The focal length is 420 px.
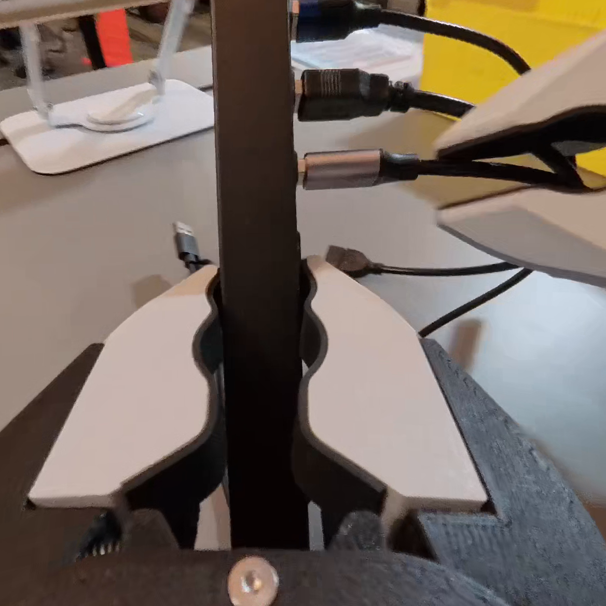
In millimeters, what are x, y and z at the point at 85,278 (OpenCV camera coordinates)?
(-150, -17, 269)

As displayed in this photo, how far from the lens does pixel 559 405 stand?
0.731 feet

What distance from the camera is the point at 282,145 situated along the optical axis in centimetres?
11.0

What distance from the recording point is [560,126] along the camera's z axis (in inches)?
4.44

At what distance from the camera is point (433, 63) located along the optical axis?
44.2 centimetres

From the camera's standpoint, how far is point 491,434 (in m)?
0.08

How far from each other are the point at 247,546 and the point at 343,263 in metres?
0.20

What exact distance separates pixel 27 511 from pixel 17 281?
26.1 cm

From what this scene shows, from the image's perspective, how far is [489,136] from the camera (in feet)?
0.38

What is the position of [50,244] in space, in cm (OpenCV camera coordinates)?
(-19.1, -4.4, 29.3)

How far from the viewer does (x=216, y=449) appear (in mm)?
75

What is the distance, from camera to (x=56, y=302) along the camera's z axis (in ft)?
0.83

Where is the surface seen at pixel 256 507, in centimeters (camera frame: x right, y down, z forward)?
(-1.4, 5.5, 11.2)

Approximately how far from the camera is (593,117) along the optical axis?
4.33 inches
